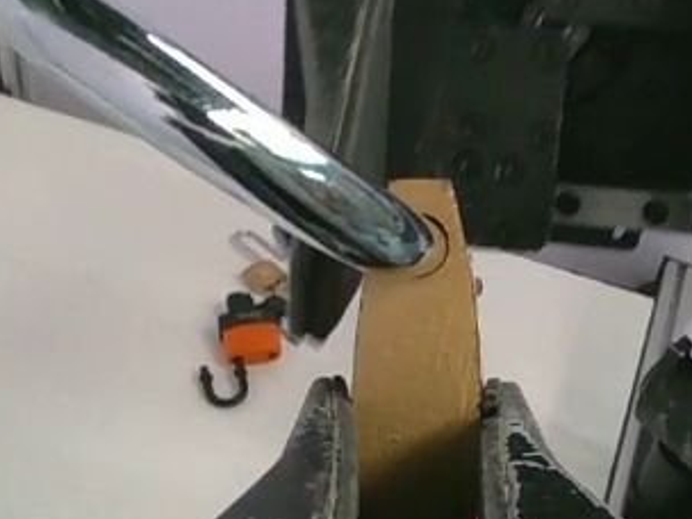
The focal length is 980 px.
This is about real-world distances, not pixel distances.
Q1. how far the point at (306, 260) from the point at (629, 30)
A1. 0.100 m

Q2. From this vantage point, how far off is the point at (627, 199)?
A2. I'd estimate 0.217 m.

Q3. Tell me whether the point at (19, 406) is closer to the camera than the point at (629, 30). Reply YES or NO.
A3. NO.

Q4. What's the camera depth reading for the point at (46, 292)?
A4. It's about 0.814 m away.

